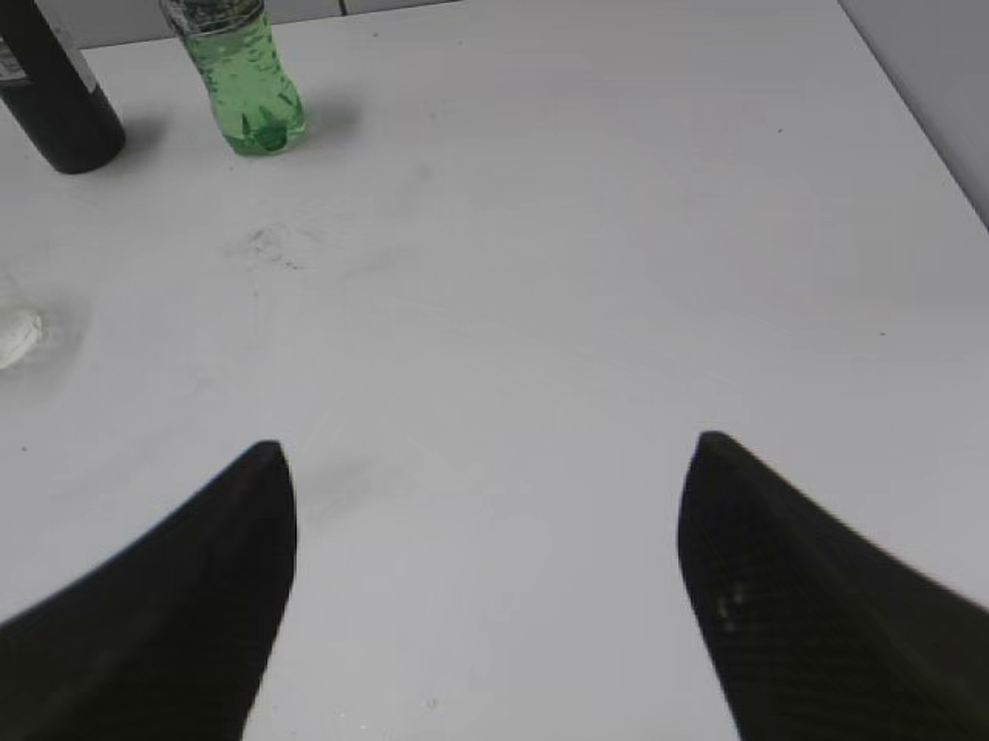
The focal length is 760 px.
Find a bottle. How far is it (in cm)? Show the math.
Pixel: (50, 91)
Edges: (10, 109), (84, 61)
Span in the image = sqrt((84 - 10)**2 + (109 - 61)**2) = 88 px
Real span ~ 5.8 cm
Distance = focal length * real span / span in the image = 760 * 5.8 / 88 = 50.1 cm
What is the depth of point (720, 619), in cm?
10.7
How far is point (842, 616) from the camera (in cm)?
7.5
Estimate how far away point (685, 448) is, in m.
0.370
